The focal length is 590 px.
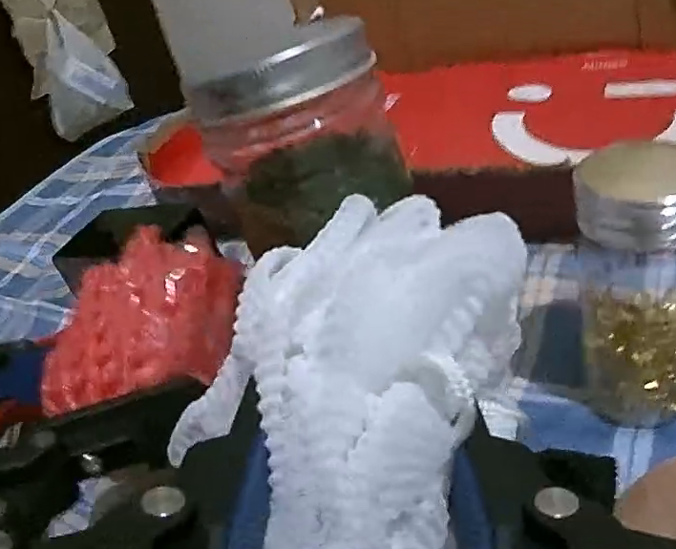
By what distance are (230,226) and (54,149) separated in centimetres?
125.9

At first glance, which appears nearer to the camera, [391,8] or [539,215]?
[539,215]

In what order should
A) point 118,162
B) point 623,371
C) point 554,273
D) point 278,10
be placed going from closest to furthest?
point 623,371 < point 554,273 < point 118,162 < point 278,10

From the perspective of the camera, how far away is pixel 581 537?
0.071 metres

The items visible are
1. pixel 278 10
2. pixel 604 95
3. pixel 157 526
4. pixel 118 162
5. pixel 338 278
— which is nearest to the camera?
pixel 157 526

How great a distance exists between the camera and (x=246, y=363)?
0.385ft

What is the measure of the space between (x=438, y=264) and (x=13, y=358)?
0.469 ft

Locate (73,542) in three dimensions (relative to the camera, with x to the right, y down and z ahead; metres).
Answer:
(-0.040, 0.041, 0.075)

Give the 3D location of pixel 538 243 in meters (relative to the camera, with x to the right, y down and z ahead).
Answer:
(0.088, -0.013, 0.247)

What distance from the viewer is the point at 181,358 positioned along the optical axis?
15.5cm

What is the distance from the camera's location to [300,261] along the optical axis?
0.403ft

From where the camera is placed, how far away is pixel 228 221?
34.0 cm

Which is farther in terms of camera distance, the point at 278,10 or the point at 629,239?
the point at 278,10

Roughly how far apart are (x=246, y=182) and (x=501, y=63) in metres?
0.365

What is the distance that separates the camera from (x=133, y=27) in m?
1.554

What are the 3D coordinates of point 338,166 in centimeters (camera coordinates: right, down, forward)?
(0.0, -2.9, 15.7)

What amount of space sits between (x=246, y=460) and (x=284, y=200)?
85 mm

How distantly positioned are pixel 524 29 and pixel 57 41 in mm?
1224

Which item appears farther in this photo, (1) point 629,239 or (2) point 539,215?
(2) point 539,215

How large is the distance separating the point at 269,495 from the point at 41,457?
0.057 meters

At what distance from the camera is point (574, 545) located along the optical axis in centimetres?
6.9

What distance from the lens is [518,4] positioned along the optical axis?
1.380 feet

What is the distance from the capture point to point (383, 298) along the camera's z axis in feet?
0.371
